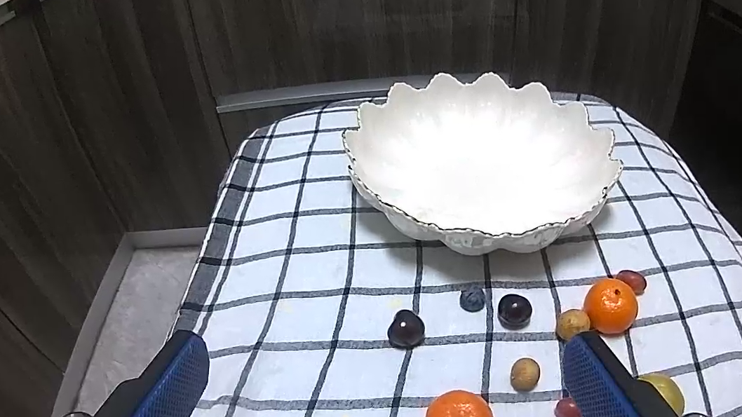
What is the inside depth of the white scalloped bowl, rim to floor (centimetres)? 6.1
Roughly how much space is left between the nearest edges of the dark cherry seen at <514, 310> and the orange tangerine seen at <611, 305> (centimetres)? 4.7
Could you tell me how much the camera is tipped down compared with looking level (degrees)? 41
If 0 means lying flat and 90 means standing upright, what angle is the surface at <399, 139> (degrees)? 46
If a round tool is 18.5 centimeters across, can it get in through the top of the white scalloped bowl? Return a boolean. True
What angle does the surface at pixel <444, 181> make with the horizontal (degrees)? 1
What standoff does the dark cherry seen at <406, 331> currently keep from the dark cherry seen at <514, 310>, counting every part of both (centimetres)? 6.0
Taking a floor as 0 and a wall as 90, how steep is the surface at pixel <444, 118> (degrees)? 45
